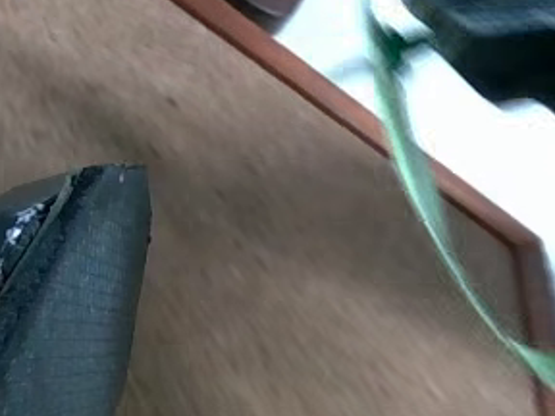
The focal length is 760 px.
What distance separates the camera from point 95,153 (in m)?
0.185

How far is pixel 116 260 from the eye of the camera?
92mm

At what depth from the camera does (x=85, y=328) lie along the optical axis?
79 mm

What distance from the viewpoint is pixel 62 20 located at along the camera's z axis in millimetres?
211

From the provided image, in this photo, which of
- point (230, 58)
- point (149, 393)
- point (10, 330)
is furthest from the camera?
point (230, 58)

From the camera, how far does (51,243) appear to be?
2.89 inches

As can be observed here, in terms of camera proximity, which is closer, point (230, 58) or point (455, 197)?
point (230, 58)

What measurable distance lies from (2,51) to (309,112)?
112 mm

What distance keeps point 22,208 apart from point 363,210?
178 millimetres

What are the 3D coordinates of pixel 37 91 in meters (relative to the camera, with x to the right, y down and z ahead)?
(-0.058, -0.029, 0.186)

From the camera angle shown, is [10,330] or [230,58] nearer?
[10,330]

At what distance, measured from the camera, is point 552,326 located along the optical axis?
0.893 ft

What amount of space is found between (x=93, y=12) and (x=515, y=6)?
5.85 inches

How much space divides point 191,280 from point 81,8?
93mm

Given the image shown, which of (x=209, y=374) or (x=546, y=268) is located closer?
(x=209, y=374)

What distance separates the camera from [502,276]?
0.285m

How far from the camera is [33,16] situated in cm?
20.4

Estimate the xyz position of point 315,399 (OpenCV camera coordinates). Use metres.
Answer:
(0.009, 0.044, 0.180)

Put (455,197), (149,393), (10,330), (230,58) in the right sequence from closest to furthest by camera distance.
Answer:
(10,330), (149,393), (230,58), (455,197)

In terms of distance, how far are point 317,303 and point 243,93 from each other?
7.9 cm

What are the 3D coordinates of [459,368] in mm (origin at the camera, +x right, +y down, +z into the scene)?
(53, 47, 225)

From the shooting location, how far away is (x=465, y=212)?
300 millimetres

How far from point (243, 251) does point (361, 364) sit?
0.137 ft
